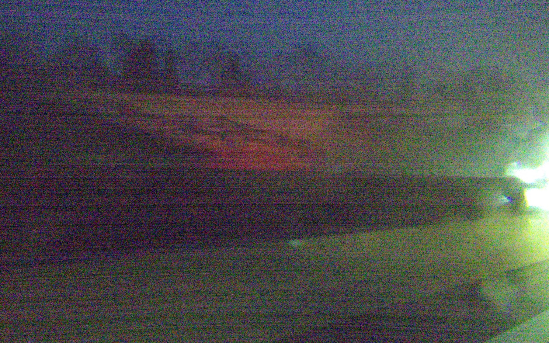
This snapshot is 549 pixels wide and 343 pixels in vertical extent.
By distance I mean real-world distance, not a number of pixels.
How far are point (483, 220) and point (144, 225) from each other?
518cm

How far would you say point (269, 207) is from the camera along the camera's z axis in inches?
185

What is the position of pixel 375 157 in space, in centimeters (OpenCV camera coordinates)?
(1166, -152, 3437)

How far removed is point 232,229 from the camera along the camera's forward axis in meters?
3.80

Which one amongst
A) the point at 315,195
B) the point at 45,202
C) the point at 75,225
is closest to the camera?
the point at 75,225

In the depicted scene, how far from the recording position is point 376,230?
3658 mm

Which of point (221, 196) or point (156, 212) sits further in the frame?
point (221, 196)

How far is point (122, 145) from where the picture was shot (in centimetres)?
2359

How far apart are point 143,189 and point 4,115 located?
86.2 feet

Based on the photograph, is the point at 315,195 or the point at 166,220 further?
the point at 315,195

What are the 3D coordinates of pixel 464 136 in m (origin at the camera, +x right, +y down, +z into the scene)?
(29.03, -5.10, 45.22)

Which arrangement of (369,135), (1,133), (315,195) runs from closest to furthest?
(315,195), (1,133), (369,135)

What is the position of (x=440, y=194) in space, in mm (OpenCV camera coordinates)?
(3282, 431, 5866)

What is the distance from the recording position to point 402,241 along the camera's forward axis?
3.89 m

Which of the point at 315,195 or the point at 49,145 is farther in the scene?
the point at 49,145

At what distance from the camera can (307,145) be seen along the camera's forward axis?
29.9 meters

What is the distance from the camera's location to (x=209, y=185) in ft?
14.0

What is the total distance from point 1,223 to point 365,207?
4337 millimetres

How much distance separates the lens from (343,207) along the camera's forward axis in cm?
505

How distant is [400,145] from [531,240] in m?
32.9

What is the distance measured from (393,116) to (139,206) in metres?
32.1

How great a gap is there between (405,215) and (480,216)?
4.67 feet

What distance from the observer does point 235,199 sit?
4444mm
